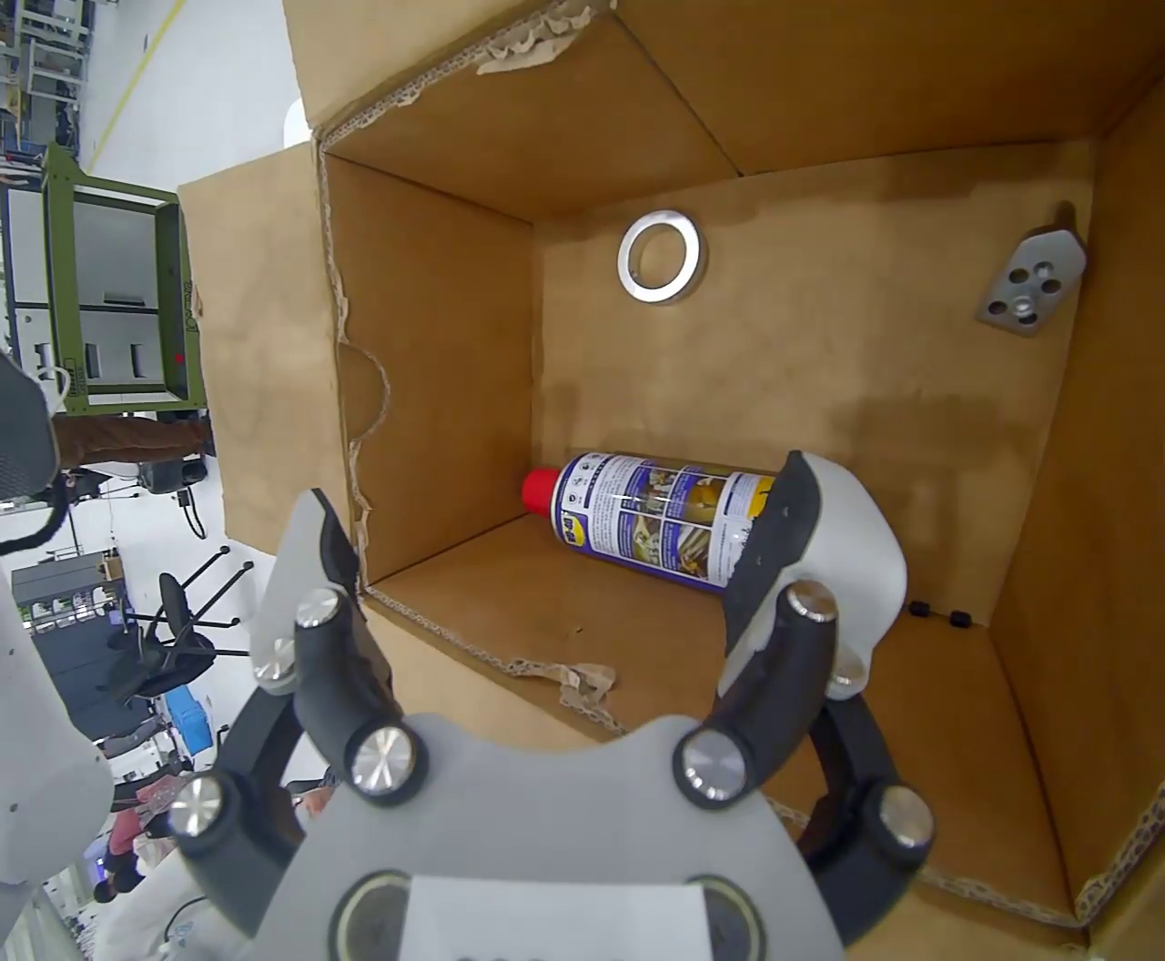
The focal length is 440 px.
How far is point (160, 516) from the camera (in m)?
3.08
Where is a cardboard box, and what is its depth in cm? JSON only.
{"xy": [419, 321], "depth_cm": 24.9}
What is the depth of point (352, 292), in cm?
21.7
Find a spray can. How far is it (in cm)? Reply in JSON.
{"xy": [677, 521], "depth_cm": 22.4}
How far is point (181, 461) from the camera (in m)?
2.60
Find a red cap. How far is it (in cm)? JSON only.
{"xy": [540, 481], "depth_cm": 29.3}
